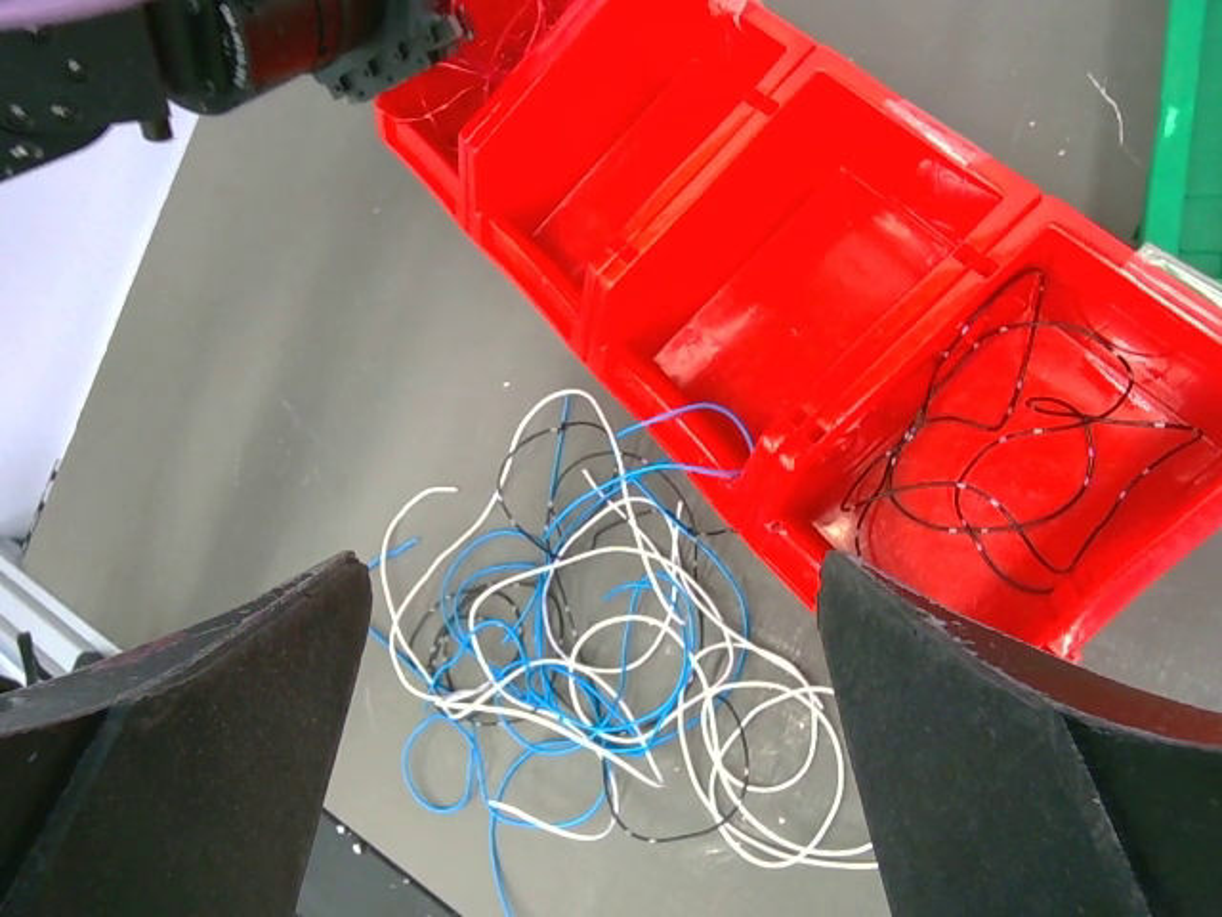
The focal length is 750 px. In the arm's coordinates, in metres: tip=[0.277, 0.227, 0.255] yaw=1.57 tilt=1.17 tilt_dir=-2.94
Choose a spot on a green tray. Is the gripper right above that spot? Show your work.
Green tray: at (1190, 75)
Going straight down, the gripper lands at: (802, 619)
Error right in the picture ≈ 0.169 m
Error up in the picture ≈ 0.196 m
Picture right, in the arm's axes = (cos(yaw), sin(yaw)) = (cos(1.57), sin(1.57)) = (0.001, 1.000)
Picture up, in the arm's axes = (-sin(yaw), cos(yaw)) = (-1.000, 0.001)
Move = error right × picture right + error up × picture up = 0.169 × (0.001, 1.000) + 0.196 × (-1.000, 0.001) = (-0.196, 0.169) m
New position = tip + move = (0.277, 0.227) + (-0.196, 0.169) = (0.081, 0.396) m
Distance to move = √((-0.196)² + 0.169²) = 0.259 m
Lined up (within 0.02 m)? 0.259 ≥ 0.02, so no
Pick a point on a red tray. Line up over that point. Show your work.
Red tray: at (745, 230)
Going straight down, the gripper lands at: (802, 619)
Error right in the picture ≈ -0.011 m
Error up in the picture ≈ 0.193 m
Picture right, in the arm's axes = (cos(yaw), sin(yaw)) = (cos(1.57), sin(1.57)) = (0.001, 1.000)
Picture up, in the arm's axes = (-sin(yaw), cos(yaw)) = (-1.000, 0.001)
Move = error right × picture right + error up × picture up = -0.011 × (0.001, 1.000) + 0.193 × (-1.000, 0.001) = (-0.193, -0.011) m
New position = tip + move = (0.277, 0.227) + (-0.193, -0.011) = (0.084, 0.216) m
Distance to move = √((-0.193)² + (-0.011)²) = 0.193 m
Lined up already (within 0.02 m)? 0.193 ≥ 0.02, so no
